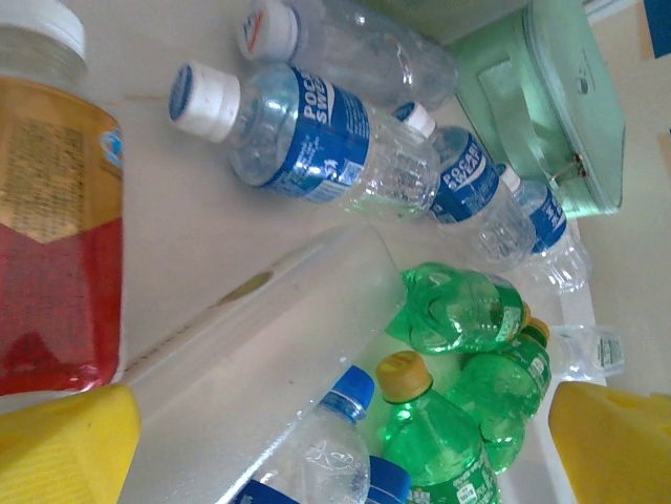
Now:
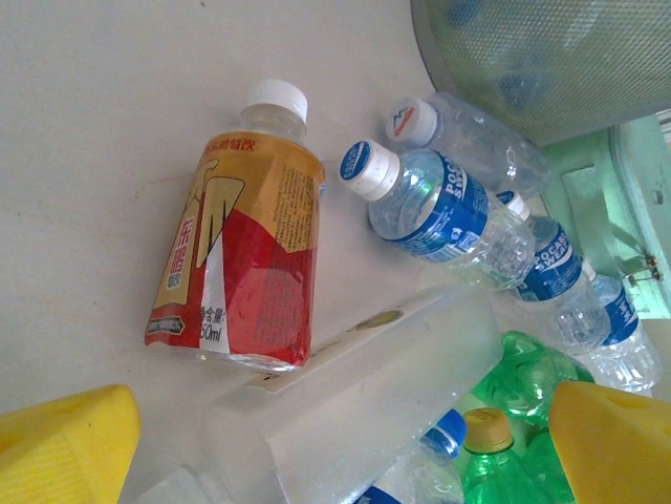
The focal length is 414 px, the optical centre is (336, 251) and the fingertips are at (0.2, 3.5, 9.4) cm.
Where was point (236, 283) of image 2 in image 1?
out of view
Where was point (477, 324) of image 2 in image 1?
[368, 270]
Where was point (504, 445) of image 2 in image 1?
[424, 388]
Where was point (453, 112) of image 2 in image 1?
[318, 12]
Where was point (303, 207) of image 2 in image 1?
[63, 173]
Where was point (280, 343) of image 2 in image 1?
[49, 371]
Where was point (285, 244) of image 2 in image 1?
[35, 232]
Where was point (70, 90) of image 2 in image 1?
out of view
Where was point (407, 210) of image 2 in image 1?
[263, 147]
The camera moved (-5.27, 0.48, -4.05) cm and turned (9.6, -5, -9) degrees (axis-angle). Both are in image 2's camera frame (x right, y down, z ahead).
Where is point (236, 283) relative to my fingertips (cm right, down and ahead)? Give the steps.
In image 1: out of view, so can't triangulate
Depth ≈ 14.5 cm
Right of the camera = (x − centre x) × depth / focal length = (236 − 336) × 14.5 / 414 = -3.5 cm
Down from the camera = (y − centre y) × depth / focal length = (283 − 251) × 14.5 / 414 = 1.1 cm
From the fingertips = (right, down, depth) − fingertips = (-3.5, 1.1, 14.5) − (0.2, 3.5, 9.4) = (-3.7, -2.4, 5.1) cm
Is that point where the fingertips would close? no
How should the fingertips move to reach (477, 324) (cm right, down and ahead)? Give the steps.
In image 1: (368, 270)
Lens distortion: small
Without the rotation = (368, 270) rotated by (-9.6, 5, 9) degrees = (397, 349)
Shift in x = 397 − 477 = -80 px
Pixels from centre = 397 − 336 = 61 px
Depth = (focal length × move right − pixels from centre × move ahead) / shift = (414 × (-5.27) − 61 × (-4.05)) / (-80) = (-2181.78 − (-247.05)) / (-80) = -1934.73 / (-80) = 24.2 cm
Right of the camera = (x − centre x) × depth / focal length = (477 − 336) × 24.2 / 414 = 8.2 cm
Down from the camera = (y − centre y) × depth / focal length = (324 − 251) × 24.2 / 414 = 4.3 cm
From the fingertips = (right, down, depth) − fingertips = (8.2, 4.3, 24.2) − (0.2, 3.5, 9.4) = (8.0, 0.8, 14.8) cm
Is that point where the fingertips would close? no
